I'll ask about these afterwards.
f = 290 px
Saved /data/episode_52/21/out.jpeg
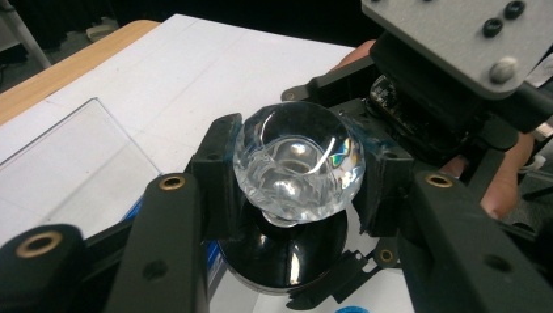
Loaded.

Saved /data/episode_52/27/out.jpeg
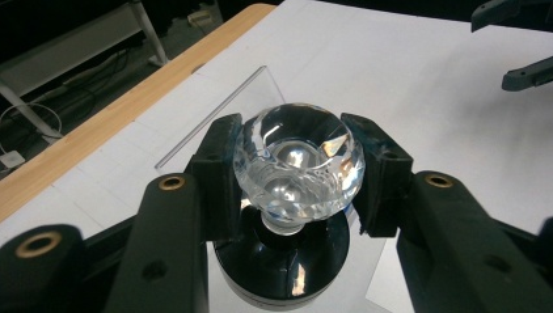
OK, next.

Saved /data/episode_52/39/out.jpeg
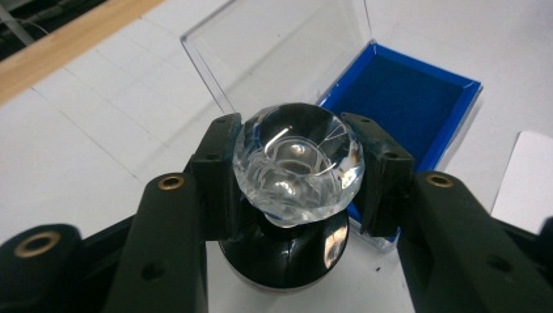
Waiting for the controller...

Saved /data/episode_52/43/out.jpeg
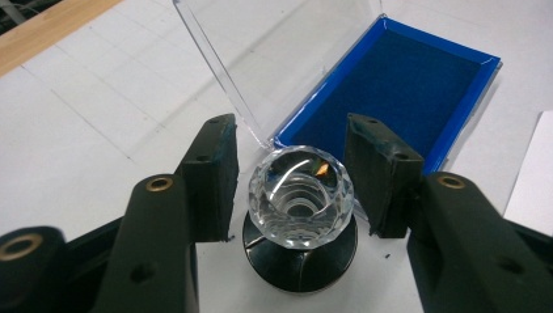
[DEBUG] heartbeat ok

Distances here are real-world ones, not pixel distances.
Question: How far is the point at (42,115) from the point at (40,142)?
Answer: 25 mm

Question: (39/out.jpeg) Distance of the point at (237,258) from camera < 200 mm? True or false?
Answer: true

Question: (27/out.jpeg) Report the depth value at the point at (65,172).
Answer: 360 mm

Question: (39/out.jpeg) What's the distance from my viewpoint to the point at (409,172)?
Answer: 82 mm

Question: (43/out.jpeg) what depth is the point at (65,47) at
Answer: 245 mm

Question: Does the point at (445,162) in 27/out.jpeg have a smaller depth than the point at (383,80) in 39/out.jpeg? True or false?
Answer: false

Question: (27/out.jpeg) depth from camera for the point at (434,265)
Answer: 63 mm

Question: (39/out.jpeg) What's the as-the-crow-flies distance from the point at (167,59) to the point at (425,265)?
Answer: 256 mm

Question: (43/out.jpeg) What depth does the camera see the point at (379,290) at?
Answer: 135 mm

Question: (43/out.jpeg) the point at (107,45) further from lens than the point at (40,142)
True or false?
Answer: true

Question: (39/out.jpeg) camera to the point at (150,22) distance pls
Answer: 286 mm

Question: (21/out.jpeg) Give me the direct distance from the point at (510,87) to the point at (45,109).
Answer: 434 mm

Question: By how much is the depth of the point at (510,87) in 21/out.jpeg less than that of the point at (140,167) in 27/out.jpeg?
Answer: 259 mm

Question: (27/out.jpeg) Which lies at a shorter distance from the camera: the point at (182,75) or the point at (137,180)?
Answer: the point at (137,180)

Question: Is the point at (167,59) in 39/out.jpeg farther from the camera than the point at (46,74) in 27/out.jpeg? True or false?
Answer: false

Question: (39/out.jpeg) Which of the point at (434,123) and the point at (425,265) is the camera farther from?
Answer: the point at (434,123)

